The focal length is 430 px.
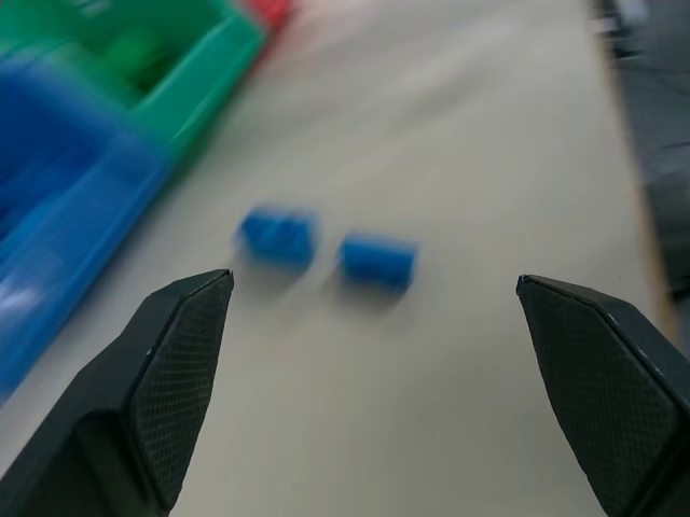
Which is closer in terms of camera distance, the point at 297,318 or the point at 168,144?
the point at 297,318

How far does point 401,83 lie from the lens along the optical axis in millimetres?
270

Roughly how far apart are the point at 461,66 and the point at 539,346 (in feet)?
0.77

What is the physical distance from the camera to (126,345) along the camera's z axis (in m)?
0.06

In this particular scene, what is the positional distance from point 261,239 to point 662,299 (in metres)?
0.16

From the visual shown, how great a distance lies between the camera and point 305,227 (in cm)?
19.2

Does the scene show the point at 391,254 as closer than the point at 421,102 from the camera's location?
Yes

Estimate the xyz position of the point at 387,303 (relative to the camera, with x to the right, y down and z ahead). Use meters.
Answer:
(0.017, 0.017, 0.170)

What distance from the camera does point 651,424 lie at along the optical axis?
2.36 inches

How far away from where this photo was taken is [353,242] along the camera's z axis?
0.18m

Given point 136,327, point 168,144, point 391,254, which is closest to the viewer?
point 136,327

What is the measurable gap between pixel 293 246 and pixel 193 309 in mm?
116

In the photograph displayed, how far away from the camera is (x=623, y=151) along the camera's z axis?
202mm

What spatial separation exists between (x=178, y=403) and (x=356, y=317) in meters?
0.10

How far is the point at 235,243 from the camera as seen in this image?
207 millimetres

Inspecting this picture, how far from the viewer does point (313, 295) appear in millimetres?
180

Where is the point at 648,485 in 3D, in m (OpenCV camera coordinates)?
(0.044, 0.033, 0.060)

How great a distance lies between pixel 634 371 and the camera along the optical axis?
0.06 m

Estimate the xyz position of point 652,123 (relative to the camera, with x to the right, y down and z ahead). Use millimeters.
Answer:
(165, -74, 224)

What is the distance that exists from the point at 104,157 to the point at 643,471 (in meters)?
0.24

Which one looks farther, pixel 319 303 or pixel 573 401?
pixel 319 303

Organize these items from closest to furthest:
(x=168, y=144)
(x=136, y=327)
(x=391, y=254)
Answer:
(x=136, y=327) < (x=391, y=254) < (x=168, y=144)

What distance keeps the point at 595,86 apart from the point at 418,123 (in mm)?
102
